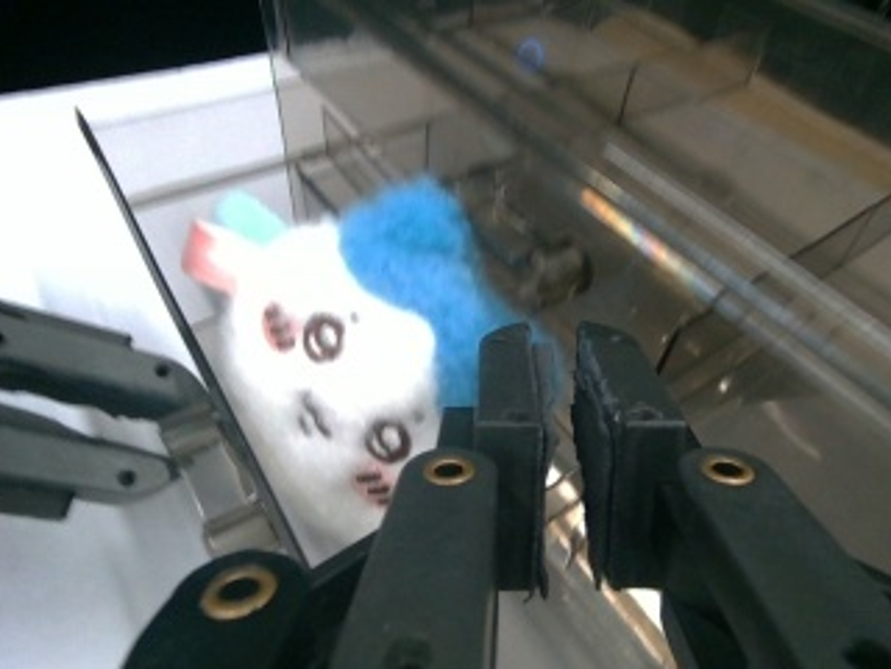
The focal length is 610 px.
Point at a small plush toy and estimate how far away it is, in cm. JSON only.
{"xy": [366, 308], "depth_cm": 10.0}
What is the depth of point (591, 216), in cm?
9.6
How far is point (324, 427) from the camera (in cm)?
9.9
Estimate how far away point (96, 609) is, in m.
0.140
